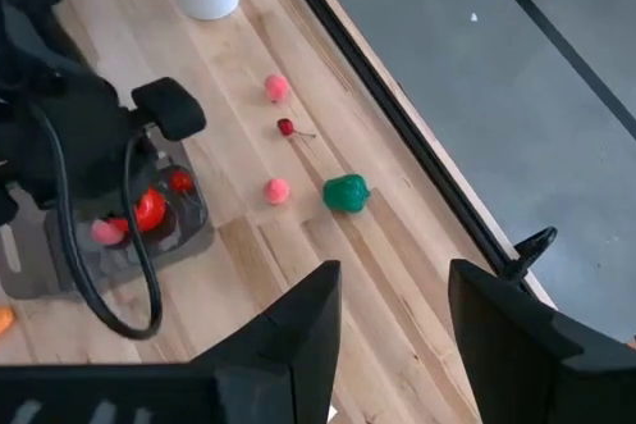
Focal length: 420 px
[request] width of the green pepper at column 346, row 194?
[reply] 5.8 centimetres
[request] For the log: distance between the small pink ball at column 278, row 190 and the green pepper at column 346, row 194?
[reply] 8.5 centimetres
